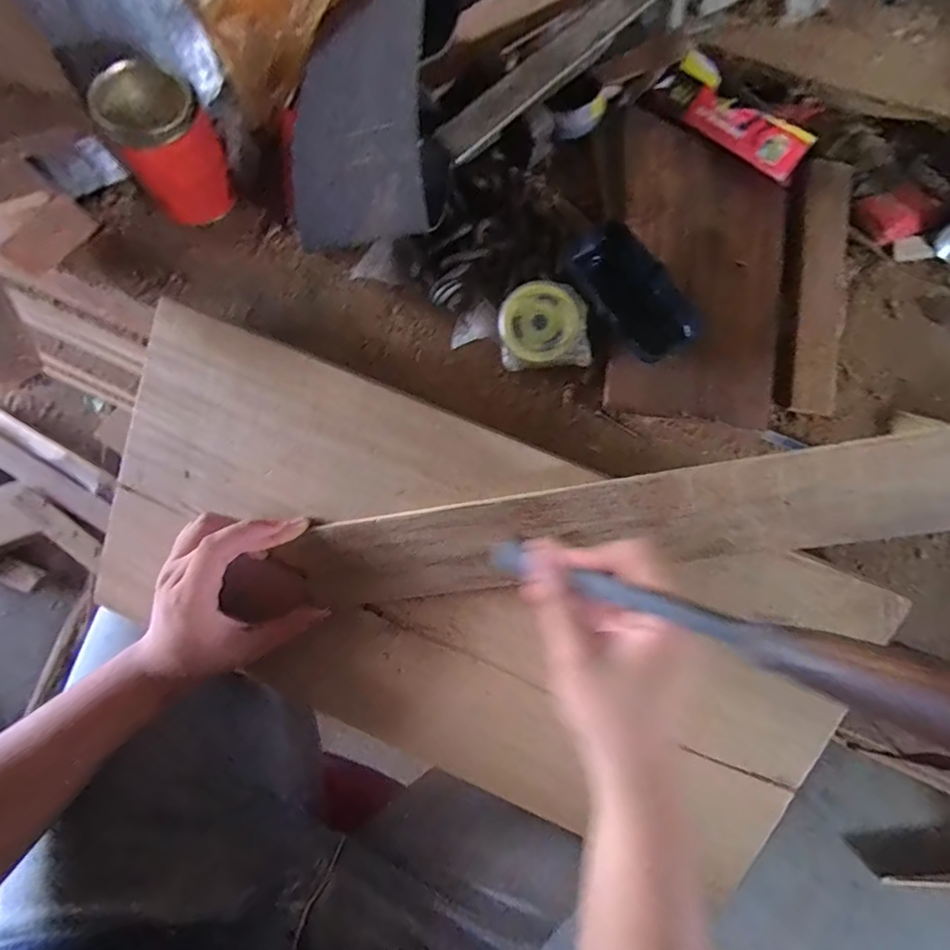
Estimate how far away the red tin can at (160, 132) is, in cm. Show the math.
Edges: (107, 66), (227, 214)
Actual size ~ 15.0 cm
Size in pixels = sqrt((227 - 107)**2 + (214 - 66)**2) = 191 px
Focal length ~ 510 px
Depth = focal length * actual size / size in pixels = 510 * 15.0 / 191 = 40.1 cm
